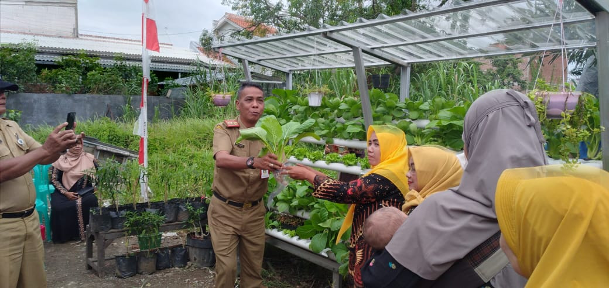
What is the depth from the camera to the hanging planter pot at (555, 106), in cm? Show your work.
Edges: (535, 94), (581, 94)
Physical span across the line of sight ≈ 25.0 cm
Span in pixels = 581 - 535 = 46 px
Focal length ≈ 440 px
Distance from the camera = focal length × physical span / span in pixels = 440 × 25.0 / 46 = 239.1 cm
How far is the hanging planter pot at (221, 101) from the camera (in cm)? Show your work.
Edges: (212, 100), (230, 100)
Physical span across the line of sight ≈ 23.6 cm
Span in pixels = 230 - 212 = 18 px
Distance from the camera = focal length × physical span / span in pixels = 440 × 23.6 / 18 = 576.9 cm
